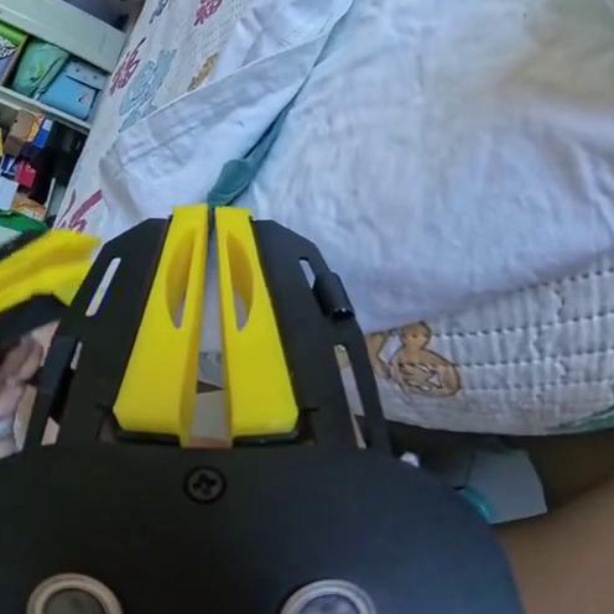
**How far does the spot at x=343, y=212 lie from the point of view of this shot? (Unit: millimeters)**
128

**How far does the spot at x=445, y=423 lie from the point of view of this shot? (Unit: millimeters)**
149

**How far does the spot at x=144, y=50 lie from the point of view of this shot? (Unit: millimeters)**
366

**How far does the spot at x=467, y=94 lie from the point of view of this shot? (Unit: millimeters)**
97

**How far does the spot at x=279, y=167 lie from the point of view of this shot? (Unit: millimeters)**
153

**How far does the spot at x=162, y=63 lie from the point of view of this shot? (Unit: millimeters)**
289

